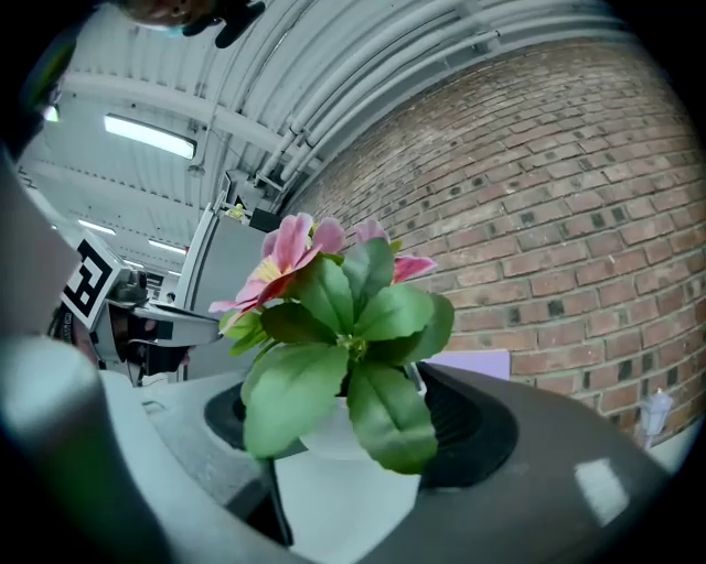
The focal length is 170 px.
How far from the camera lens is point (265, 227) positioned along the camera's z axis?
2.047 feet

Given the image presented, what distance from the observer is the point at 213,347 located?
41.7 cm

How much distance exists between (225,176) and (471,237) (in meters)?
2.370

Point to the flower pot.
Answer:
[335,434]

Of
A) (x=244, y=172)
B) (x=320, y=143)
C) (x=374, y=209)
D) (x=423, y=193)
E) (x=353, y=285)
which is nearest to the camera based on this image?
(x=353, y=285)

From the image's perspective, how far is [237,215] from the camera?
2.244 feet

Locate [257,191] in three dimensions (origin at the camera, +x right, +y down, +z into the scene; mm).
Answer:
(-1083, -1027, 1619)

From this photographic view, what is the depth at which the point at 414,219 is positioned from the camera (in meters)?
0.574

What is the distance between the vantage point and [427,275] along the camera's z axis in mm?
495

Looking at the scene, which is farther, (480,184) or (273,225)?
(273,225)

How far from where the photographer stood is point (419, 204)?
569mm

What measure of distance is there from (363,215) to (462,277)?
0.552 m

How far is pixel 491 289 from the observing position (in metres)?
0.355

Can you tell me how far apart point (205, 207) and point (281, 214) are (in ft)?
5.085

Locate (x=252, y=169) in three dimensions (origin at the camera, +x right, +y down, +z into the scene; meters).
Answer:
(-1.243, -1.388, 1.652)

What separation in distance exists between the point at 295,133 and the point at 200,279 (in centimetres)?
129.0

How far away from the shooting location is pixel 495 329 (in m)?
0.326

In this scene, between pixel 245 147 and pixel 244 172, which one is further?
pixel 244 172
